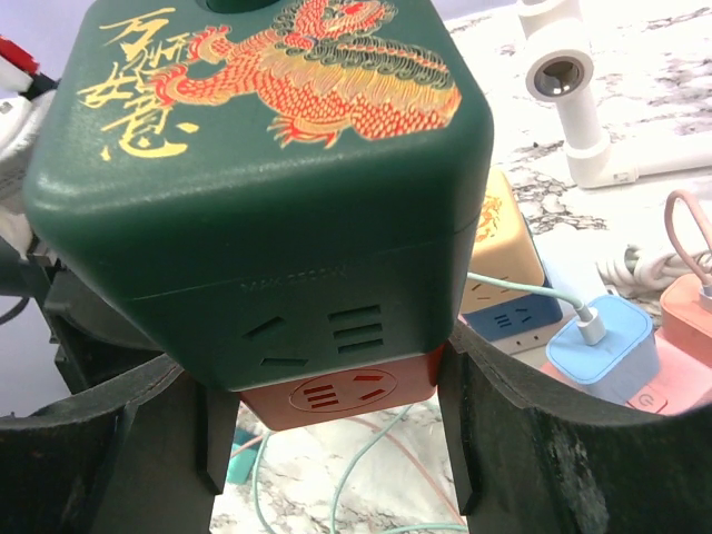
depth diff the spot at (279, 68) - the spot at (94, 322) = -0.149 m
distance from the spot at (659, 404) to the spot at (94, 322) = 0.283 m
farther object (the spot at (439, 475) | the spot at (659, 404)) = the spot at (439, 475)
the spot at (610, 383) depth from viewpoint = 0.209 m
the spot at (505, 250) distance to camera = 0.221 m
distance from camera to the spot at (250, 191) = 0.054 m
